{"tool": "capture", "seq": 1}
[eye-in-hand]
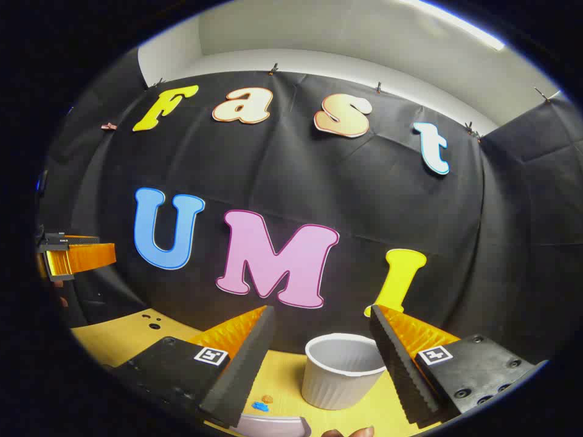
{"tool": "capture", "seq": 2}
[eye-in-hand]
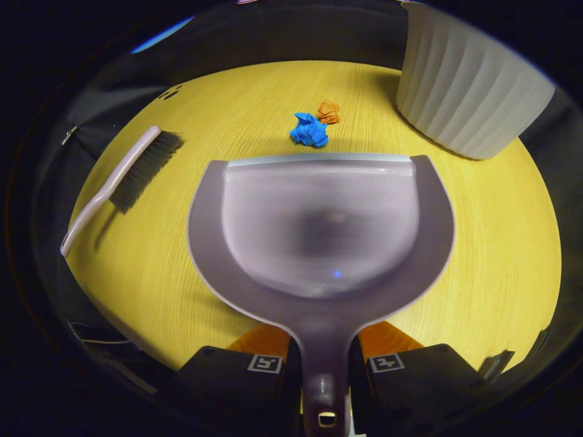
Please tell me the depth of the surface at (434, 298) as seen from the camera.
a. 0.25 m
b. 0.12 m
b. 0.12 m
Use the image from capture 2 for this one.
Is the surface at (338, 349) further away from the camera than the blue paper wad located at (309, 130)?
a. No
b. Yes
a. No
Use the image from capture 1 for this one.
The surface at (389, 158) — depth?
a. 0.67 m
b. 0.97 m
a. 0.67 m
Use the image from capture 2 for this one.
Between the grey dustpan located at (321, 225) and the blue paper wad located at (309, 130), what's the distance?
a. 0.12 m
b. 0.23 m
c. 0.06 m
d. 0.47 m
a. 0.12 m
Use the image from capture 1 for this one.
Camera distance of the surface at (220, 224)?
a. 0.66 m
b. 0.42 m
a. 0.66 m
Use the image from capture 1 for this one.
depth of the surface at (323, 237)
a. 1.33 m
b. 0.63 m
b. 0.63 m
